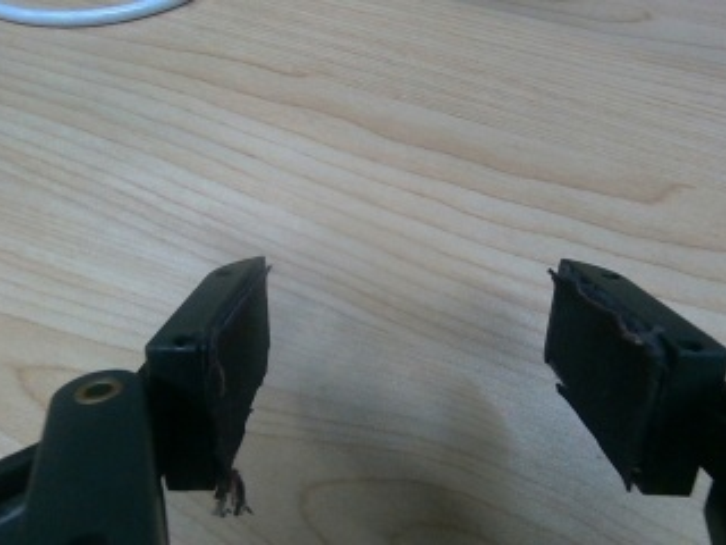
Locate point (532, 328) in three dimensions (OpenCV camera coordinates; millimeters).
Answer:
(45, 15, 132)

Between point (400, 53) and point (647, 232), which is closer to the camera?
point (647, 232)

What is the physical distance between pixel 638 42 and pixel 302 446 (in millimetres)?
204

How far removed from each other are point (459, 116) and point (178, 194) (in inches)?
3.86

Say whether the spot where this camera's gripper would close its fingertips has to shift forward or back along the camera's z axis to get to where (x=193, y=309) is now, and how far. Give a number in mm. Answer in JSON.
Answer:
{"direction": "back", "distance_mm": 37}

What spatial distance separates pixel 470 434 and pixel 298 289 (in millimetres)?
58

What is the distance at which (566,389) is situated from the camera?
98 millimetres

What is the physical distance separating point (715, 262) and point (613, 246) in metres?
0.030

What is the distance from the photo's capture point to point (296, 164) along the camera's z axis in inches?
6.25

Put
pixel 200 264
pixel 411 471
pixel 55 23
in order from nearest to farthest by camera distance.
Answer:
pixel 411 471 < pixel 200 264 < pixel 55 23

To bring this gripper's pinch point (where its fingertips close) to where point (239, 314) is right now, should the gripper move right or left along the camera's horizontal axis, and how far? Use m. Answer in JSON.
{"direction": "left", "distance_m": 0.028}

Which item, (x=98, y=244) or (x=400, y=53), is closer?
(x=98, y=244)

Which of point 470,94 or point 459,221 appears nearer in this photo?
point 459,221

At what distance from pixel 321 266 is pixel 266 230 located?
2.0 cm

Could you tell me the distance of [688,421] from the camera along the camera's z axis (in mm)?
69

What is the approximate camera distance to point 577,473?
0.113 meters

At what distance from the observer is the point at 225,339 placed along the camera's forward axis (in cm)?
7.4

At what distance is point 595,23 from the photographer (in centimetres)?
20.6

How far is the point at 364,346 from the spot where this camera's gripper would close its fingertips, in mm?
21

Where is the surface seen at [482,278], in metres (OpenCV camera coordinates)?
(0.034, 0.002, 0.140)

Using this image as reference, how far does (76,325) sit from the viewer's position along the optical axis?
0.127 metres

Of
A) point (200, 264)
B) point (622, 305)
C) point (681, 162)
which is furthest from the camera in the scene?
point (681, 162)

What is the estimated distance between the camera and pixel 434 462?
0.372ft

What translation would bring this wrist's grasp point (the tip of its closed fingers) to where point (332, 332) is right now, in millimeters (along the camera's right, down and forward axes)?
(-16, 9, 17)

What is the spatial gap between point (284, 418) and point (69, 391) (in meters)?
0.059

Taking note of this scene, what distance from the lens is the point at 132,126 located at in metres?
0.164

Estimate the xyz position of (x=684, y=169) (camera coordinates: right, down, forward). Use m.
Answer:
(0.107, -0.035, 0.165)
